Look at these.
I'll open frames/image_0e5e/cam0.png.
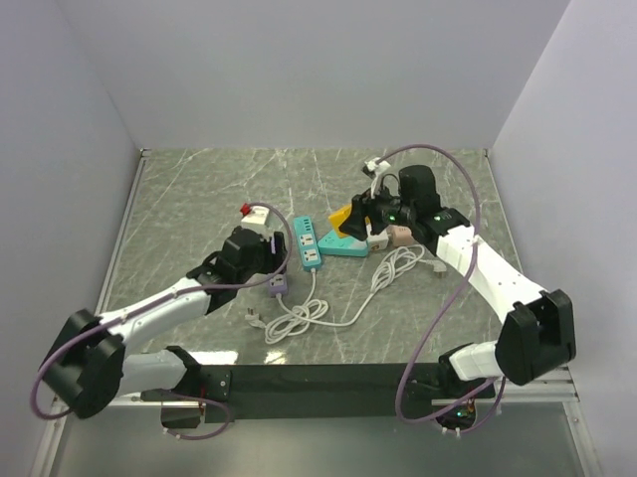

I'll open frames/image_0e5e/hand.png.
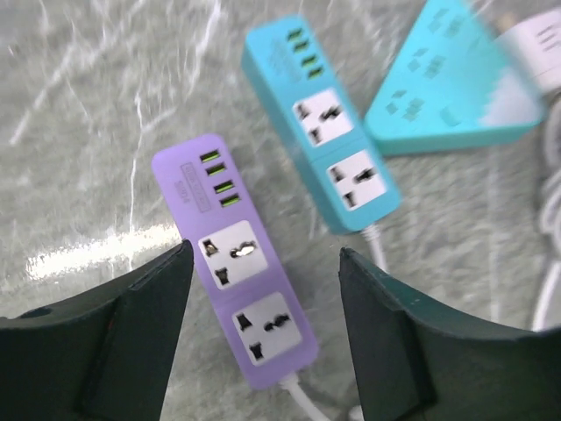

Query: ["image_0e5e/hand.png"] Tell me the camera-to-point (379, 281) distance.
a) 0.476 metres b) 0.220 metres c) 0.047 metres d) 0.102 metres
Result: d)
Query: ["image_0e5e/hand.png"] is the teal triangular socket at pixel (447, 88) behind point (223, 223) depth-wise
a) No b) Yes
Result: b)
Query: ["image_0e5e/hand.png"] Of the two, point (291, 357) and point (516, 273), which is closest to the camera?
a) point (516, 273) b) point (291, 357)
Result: b)
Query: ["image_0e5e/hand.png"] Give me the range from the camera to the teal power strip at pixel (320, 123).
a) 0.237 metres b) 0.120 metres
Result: a)
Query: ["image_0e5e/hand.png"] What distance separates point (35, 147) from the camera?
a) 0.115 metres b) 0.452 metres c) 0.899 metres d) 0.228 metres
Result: d)
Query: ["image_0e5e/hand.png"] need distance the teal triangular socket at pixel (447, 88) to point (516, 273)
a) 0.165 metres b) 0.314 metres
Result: a)
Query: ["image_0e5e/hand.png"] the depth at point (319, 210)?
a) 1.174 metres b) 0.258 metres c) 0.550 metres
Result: b)
